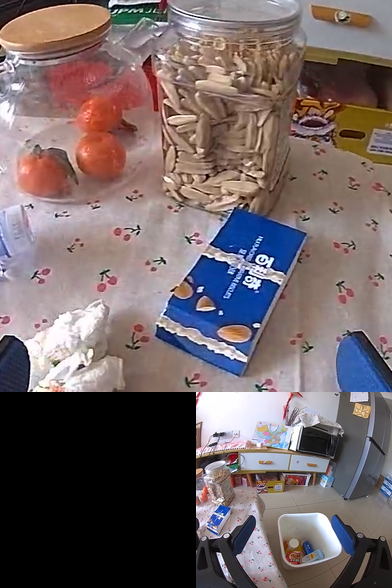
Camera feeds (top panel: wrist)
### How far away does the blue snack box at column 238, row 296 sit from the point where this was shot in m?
0.249

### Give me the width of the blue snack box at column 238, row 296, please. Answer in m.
0.056

